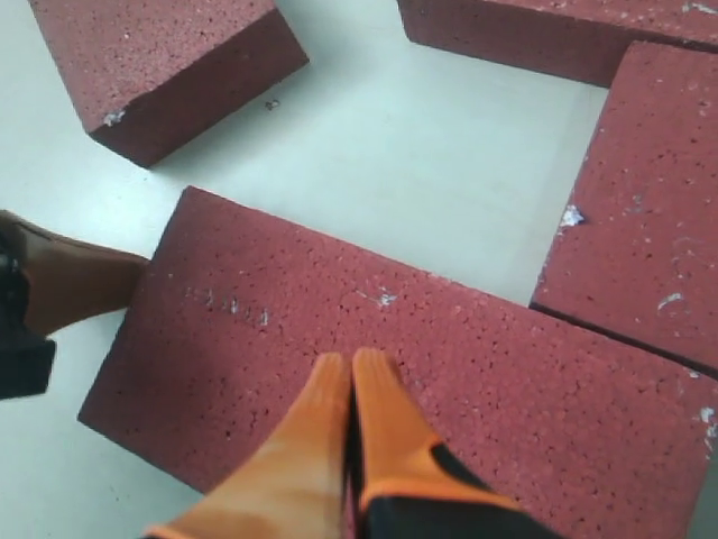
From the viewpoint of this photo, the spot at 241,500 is 7 centimeters away.
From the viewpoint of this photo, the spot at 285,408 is 23 centimeters away.
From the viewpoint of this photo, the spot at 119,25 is 30 centimeters away.
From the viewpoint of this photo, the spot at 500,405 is 21 centimeters away.
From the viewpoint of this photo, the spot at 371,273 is 23 centimeters away.
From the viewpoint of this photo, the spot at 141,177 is 33 centimeters away.
